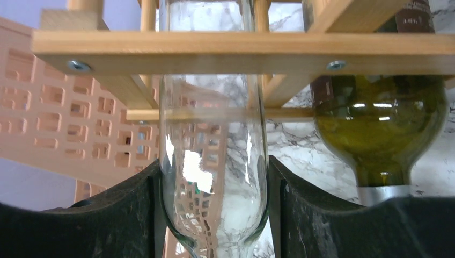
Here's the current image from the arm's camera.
What is the distance that the fingertips are from the light-brown wooden lattice wine rack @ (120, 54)? Roughly is fine. Write numbers in words.
nine centimetres
